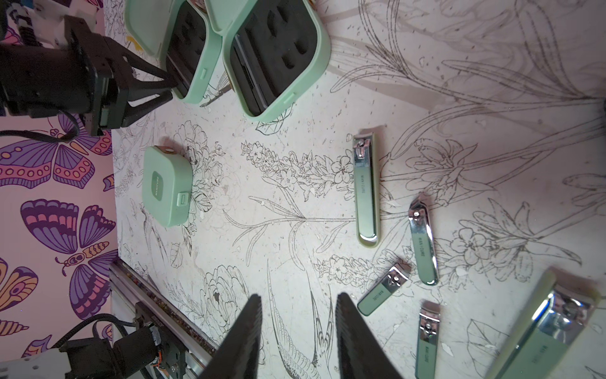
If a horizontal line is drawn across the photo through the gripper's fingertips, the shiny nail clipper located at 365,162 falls above it.
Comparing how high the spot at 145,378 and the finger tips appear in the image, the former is lower.
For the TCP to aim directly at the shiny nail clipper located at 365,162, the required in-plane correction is 2.0 inches to the right and 1.1 inches up.
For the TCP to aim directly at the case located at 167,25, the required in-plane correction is 7.6 inches to the left and 5.6 inches up.
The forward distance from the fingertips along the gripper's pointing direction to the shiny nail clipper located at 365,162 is 3.6 inches.
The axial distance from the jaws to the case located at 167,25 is 12.0 inches.
